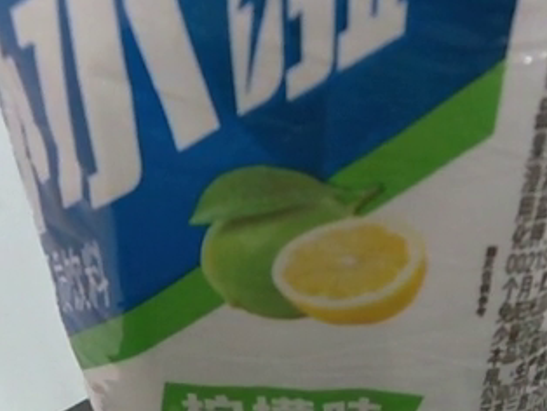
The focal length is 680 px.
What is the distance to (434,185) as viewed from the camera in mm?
61

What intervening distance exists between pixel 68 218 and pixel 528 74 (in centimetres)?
4.4

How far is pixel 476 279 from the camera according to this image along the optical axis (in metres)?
0.07

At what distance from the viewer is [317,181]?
6.1 centimetres

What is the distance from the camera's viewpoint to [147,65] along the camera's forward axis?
0.06 m

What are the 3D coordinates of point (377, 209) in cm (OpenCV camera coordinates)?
(1.0, 0.0, 6.2)

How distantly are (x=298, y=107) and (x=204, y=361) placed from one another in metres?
0.03

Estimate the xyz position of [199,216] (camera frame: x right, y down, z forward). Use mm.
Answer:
(-7, 1, 64)

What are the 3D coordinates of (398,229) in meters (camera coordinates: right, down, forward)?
(0.012, 0.002, 0.063)

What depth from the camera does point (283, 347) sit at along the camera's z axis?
7.0 centimetres

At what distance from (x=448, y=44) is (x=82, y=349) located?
0.173ft

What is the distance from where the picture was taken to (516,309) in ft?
0.22

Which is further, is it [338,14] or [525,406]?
[525,406]

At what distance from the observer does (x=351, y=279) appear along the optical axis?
0.215 ft

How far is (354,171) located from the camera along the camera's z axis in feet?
0.20

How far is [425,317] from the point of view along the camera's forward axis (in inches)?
2.65

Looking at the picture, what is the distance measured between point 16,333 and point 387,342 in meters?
0.56
